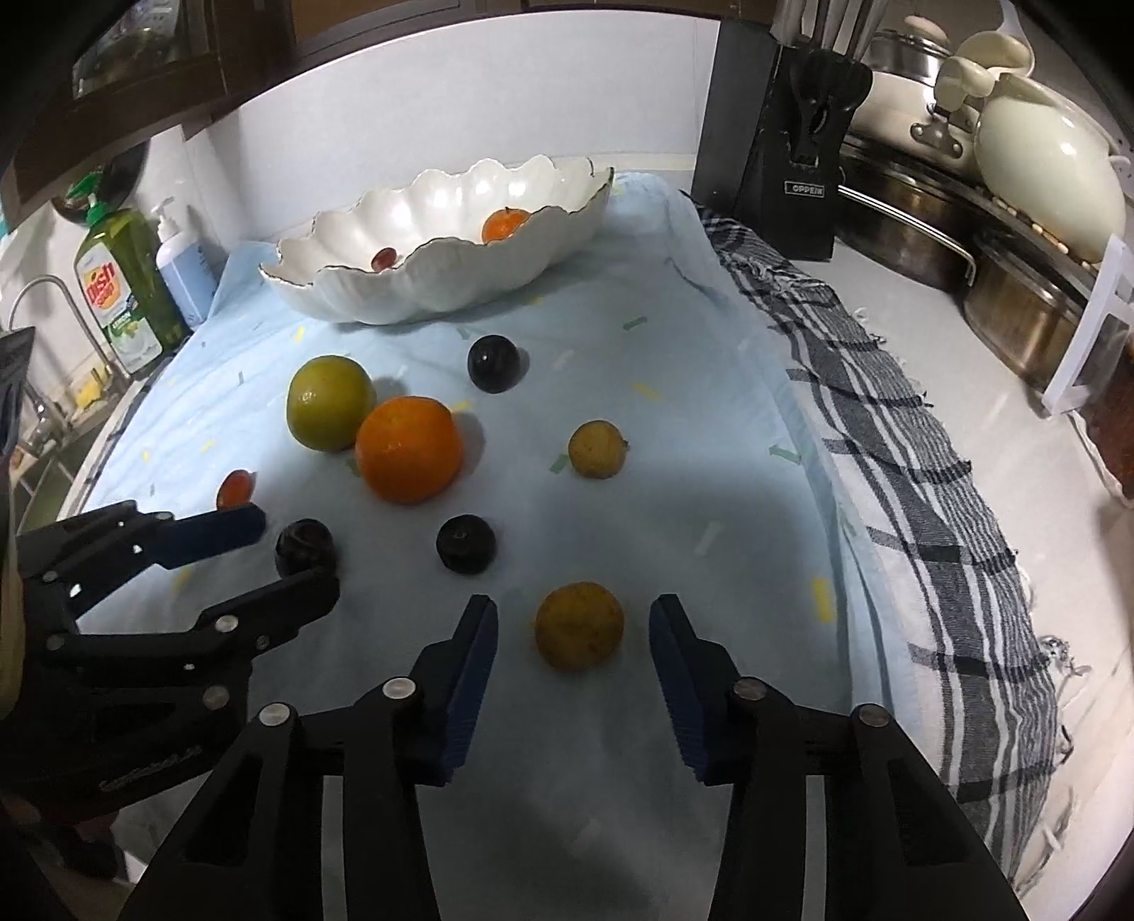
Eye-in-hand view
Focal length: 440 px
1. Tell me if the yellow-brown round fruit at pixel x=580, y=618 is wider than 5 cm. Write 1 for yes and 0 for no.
0
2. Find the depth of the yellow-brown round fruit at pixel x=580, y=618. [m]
about 0.122 m
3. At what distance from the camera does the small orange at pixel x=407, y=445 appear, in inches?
about 6.2 in
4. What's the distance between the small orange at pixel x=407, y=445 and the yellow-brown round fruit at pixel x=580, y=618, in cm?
about 9.2 cm
